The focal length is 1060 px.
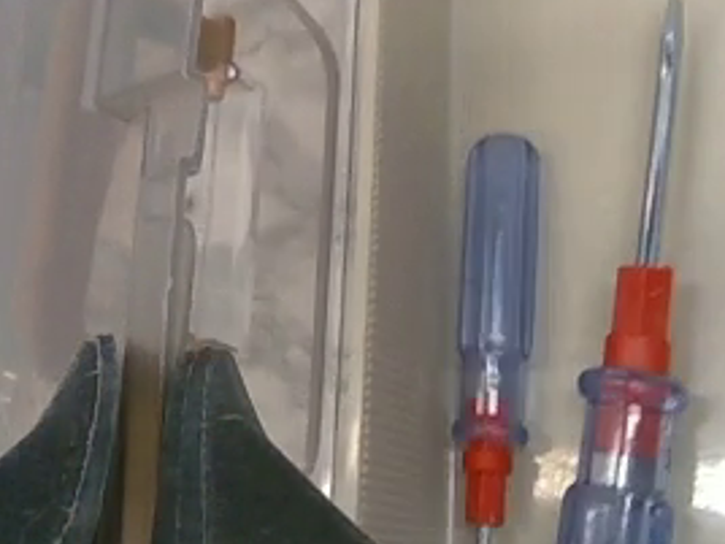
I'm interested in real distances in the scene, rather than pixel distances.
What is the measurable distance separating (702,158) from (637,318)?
5.6cm

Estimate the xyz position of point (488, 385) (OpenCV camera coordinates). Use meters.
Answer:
(0.035, 0.033, 0.316)

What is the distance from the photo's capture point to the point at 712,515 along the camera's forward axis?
29.4cm

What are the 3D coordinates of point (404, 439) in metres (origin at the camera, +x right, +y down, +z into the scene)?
(0.012, 0.051, 0.331)

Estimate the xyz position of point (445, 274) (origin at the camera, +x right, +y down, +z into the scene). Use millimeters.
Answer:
(26, 1, 351)

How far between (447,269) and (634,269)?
0.07m

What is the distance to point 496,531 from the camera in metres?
0.32

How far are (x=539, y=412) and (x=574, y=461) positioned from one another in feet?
0.06

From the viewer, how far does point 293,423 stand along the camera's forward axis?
0.33 metres

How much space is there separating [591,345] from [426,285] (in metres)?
0.06

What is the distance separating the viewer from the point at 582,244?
326 mm

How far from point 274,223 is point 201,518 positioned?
246 mm

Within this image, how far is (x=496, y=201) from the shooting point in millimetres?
330

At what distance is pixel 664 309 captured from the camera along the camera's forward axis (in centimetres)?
29.4

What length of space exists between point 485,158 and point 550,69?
0.121 feet

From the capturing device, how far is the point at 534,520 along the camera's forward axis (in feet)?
1.02

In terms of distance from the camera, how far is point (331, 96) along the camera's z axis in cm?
33.2

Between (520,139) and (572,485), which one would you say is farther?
(520,139)

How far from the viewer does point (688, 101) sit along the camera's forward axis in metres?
0.32
